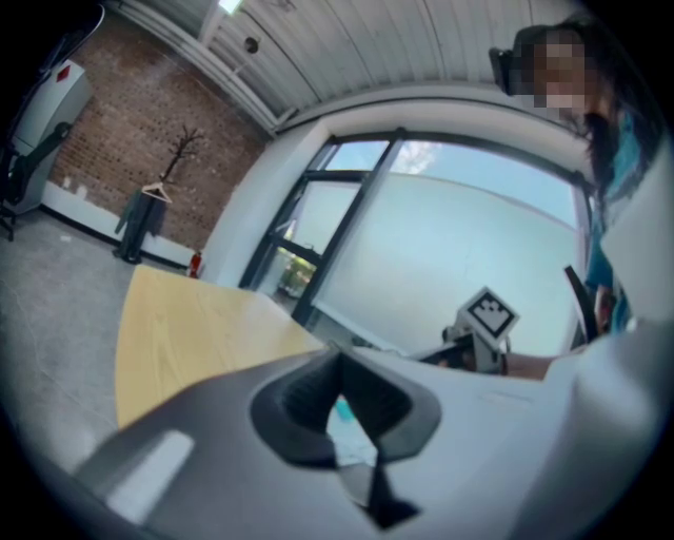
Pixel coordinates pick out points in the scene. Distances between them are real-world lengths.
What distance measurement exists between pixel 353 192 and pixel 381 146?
668mm

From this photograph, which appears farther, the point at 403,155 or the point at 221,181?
the point at 221,181

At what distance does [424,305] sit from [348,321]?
50.3cm

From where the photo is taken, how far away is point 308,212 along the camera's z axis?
1623 millimetres

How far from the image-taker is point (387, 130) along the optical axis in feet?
4.463

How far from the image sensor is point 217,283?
1434mm

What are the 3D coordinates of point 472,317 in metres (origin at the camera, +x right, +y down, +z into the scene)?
(0.157, 0.057, 0.149)

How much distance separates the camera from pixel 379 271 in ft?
3.459

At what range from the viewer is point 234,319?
1.514 feet

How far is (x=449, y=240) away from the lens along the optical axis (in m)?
0.883

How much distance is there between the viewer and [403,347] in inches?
33.36

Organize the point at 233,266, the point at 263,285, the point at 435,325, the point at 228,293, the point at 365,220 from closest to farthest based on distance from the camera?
the point at 228,293 < the point at 435,325 < the point at 365,220 < the point at 233,266 < the point at 263,285

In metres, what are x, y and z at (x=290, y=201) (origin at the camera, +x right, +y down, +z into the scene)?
(-0.549, -0.766, 1.698)

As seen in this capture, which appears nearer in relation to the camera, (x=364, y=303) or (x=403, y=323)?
(x=403, y=323)

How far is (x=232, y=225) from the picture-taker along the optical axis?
5.472 feet

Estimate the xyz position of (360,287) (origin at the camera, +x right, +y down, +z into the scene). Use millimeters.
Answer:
(155, 128, 1086)

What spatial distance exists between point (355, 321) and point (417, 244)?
659 mm

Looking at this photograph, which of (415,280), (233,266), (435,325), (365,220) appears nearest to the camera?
(435,325)

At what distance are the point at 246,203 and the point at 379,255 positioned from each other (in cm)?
162.5

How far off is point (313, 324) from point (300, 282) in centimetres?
48.2

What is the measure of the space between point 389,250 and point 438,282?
0.383 m

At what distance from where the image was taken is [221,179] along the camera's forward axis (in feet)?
6.247

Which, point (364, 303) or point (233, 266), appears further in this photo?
point (233, 266)
